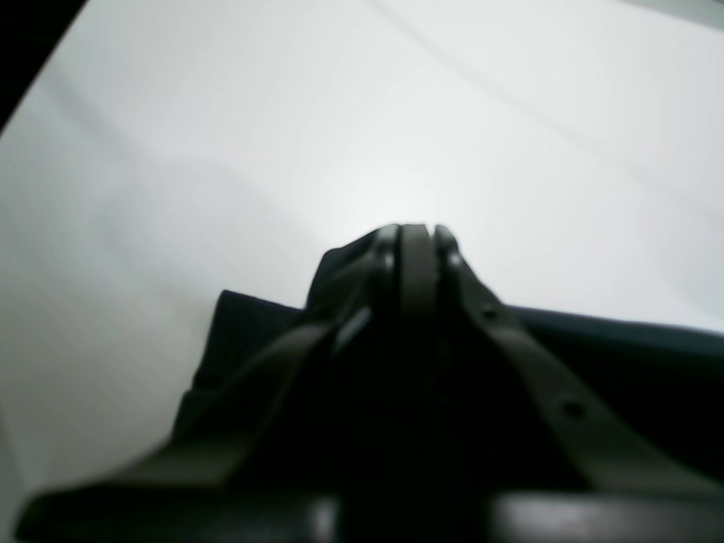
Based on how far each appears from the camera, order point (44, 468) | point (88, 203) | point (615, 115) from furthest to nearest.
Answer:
point (615, 115) > point (88, 203) > point (44, 468)

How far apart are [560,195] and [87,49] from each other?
41.6 centimetres

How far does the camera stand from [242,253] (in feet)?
0.970

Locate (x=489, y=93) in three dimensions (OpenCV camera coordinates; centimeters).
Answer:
(12.1, -16.8, 37.8)

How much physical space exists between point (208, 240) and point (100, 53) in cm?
20.6

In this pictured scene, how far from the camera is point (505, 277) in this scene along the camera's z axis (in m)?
0.298

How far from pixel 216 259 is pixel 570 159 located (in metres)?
0.307

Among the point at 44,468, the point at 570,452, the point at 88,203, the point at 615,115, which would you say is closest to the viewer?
the point at 570,452

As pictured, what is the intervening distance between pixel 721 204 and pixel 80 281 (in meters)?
0.524

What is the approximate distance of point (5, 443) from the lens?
242mm

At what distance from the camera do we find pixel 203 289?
0.284m

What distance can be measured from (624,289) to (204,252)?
0.314m

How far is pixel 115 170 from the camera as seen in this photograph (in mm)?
319

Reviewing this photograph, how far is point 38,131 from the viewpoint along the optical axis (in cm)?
33.0

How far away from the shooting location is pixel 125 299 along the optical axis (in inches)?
10.99

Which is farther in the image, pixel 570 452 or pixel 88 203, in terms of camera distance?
pixel 88 203

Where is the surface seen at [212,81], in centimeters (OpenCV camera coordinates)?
(-12.4, -16.0, 36.1)

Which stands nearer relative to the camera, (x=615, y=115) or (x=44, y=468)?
(x=44, y=468)

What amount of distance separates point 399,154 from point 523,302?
15.6 centimetres

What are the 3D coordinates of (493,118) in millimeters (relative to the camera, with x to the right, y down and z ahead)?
(121, -141, 366)

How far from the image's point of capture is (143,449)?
0.797 ft

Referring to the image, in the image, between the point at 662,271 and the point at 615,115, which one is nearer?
the point at 662,271

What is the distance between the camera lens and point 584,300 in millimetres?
294
